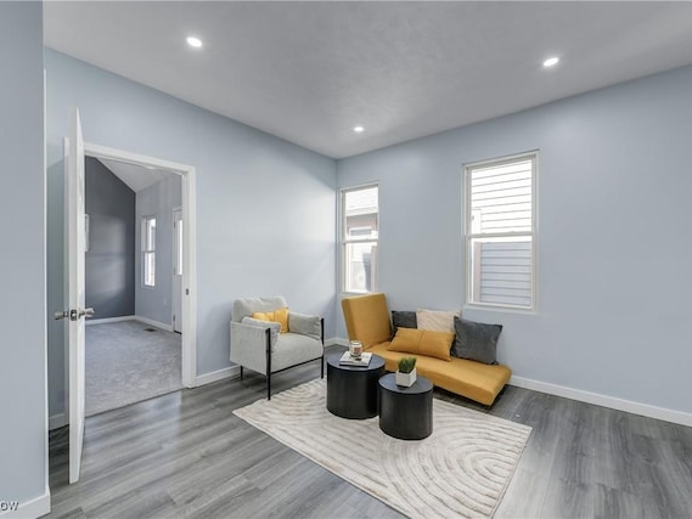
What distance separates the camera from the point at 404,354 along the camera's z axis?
11.7ft

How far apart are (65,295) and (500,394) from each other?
3913 millimetres

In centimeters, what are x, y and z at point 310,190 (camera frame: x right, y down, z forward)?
(-51, -99, 466)

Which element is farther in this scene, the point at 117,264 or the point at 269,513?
the point at 117,264

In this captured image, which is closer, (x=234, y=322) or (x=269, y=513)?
(x=269, y=513)

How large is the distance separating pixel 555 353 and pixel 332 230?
3196 mm

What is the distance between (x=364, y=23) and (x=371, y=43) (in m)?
0.20

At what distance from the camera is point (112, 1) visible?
1.96 metres

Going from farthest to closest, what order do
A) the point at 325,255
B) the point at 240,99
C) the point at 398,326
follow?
the point at 325,255 → the point at 398,326 → the point at 240,99

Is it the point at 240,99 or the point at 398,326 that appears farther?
the point at 398,326

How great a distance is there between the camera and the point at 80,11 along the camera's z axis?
6.67ft

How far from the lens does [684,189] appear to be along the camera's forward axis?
8.86 ft

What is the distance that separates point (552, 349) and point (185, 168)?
4066mm

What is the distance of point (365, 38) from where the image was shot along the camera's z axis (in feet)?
7.59

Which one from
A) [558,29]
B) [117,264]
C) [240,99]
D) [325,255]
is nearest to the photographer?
[558,29]

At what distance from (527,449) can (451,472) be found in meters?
0.67

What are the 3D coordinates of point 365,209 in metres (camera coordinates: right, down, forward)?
(0.28, -0.75, 4.90)

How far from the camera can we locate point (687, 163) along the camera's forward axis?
2.69 metres

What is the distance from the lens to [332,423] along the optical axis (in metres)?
2.62

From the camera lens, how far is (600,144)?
3050mm

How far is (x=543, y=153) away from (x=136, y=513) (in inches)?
166

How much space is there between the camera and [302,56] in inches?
98.7

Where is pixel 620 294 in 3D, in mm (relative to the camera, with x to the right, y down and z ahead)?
(2426, 310, 2951)
